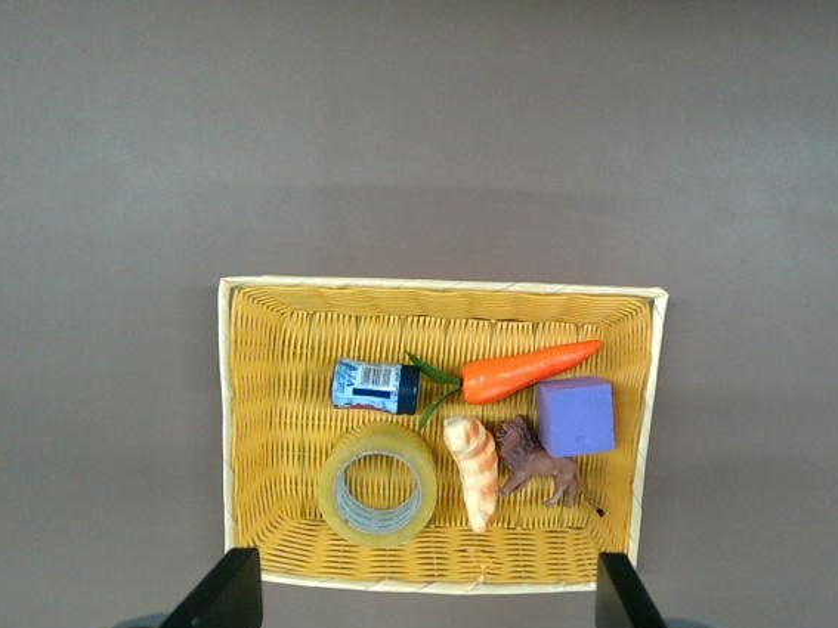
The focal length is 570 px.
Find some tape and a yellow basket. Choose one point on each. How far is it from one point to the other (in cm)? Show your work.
Tape: pixel (365, 525), depth: about 53.8 cm
Yellow basket: pixel (285, 328), depth: about 54.3 cm
Gap across the image: about 20.1 cm
Depth gap = 54.3 - 53.8 = 0.5 cm
Straight-line distance = sqrt(gap across the image^2 + depth gap^2) = sqrt(20.1^2 + 0.5^2) = 20.1 cm
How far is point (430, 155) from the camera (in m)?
0.527
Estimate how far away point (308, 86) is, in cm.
51.3
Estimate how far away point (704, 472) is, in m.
0.581
